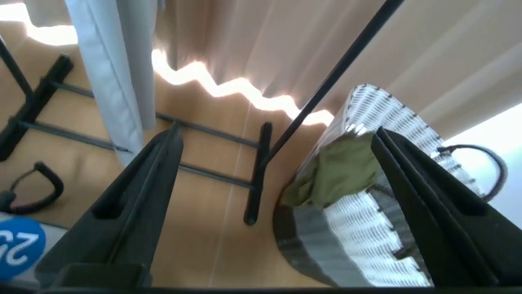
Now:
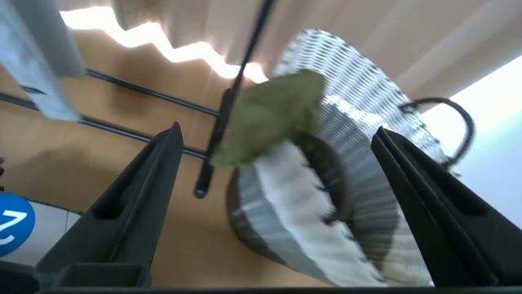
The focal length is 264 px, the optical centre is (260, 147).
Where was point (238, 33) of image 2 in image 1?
[277, 72]
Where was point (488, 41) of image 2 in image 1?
[499, 80]
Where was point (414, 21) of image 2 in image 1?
[435, 64]
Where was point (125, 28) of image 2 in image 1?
[175, 69]
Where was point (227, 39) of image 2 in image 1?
[268, 77]
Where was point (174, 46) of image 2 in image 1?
[217, 83]
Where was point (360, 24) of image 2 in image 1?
[388, 66]
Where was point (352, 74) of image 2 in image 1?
[394, 119]
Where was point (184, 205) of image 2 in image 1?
[236, 230]
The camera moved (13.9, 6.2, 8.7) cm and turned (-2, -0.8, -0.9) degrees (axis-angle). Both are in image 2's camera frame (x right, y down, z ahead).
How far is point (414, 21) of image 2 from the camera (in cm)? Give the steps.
Same point in image 1: (435, 64)
Lens distortion: small
Without the rotation = (435, 64) rotated by (2, 0.8, 0.9) degrees = (444, 56)
Disparity in y = 56 - 21 = 35 px
Pixels from centre = 56 - 147 = -91 px
Depth = (focal length * move down - pixels from centre * move ahead) / disparity = (264 * 6.2 - (-91) * 8.7) / 35 = (1636.8 - (-791.7)) / 35 = 2428.5 / 35 = 69.4 cm
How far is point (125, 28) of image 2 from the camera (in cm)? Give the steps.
Same point in image 1: (175, 69)
Lens distortion: small
Without the rotation = (175, 69) rotated by (2, 0.8, 0.9) degrees = (179, 58)
Disparity in x = 179 - 125 = 54 px
Pixels from centre = 179 - 260 = -81 px
Depth = (focal length * move right - pixels from centre * move ahead) / disparity = (264 * 13.9 - (-81) * 8.7) / 54 = (3669.6 - (-704.7)) / 54 = 4374.3 / 54 = 81.0 cm
